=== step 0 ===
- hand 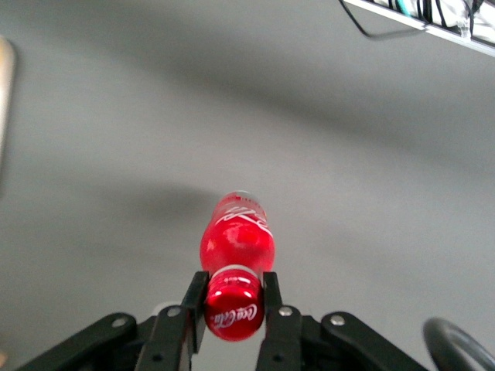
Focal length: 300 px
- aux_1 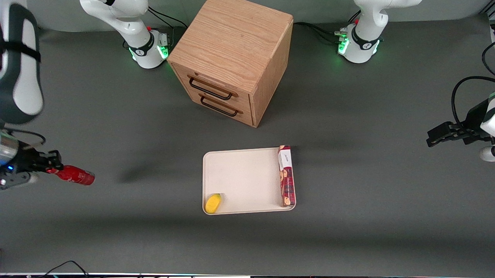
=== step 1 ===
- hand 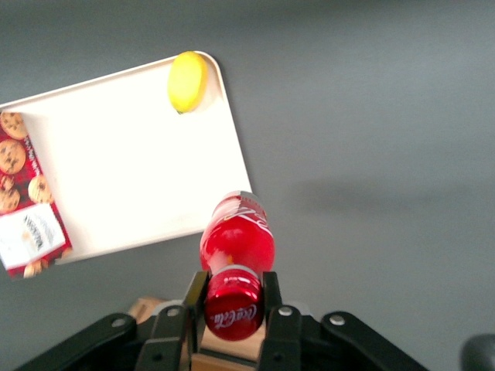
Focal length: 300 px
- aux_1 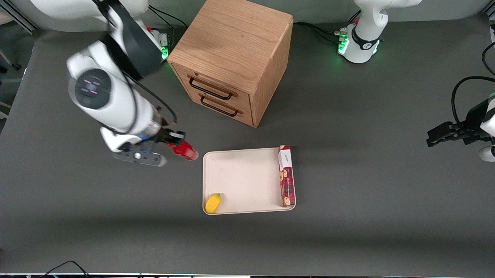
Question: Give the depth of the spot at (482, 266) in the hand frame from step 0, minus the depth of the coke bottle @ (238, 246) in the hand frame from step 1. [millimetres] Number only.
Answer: 364

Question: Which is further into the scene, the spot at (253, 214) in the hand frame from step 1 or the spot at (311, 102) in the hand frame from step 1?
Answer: spot at (311, 102) in the hand frame from step 1

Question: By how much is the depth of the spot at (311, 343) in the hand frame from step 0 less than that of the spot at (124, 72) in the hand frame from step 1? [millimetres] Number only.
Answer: 329

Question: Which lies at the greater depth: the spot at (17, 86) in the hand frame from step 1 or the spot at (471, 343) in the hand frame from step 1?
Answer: spot at (471, 343) in the hand frame from step 1

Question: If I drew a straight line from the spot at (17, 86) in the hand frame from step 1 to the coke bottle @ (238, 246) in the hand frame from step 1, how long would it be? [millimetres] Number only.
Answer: 469

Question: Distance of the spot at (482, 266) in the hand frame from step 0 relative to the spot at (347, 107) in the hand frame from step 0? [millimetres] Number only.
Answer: 379

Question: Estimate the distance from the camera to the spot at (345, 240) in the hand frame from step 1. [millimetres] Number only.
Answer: 486

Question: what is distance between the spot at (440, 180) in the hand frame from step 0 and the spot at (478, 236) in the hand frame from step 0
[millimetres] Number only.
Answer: 127

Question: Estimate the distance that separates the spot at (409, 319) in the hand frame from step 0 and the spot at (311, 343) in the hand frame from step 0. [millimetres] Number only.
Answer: 544

